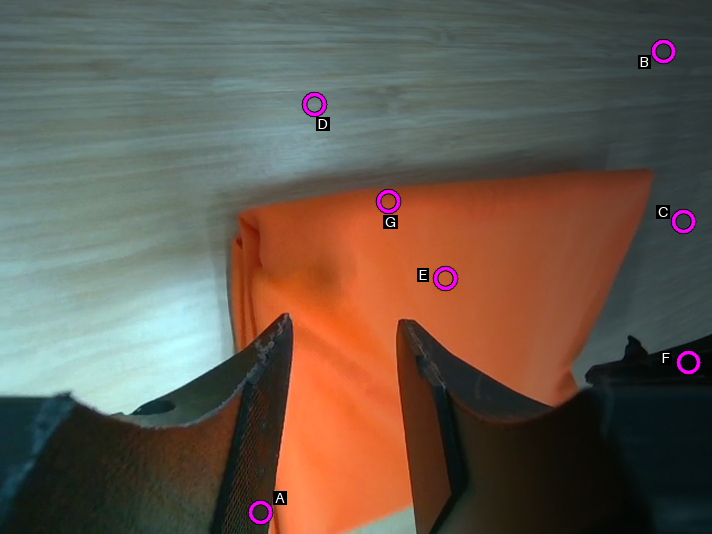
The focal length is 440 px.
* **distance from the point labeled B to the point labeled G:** 23 centimetres
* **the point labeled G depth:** 17 centimetres
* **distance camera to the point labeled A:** 9 centimetres
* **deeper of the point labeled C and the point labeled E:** the point labeled C
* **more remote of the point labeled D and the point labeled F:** the point labeled F
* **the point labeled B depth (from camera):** 27 centimetres
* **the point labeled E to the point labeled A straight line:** 14 centimetres
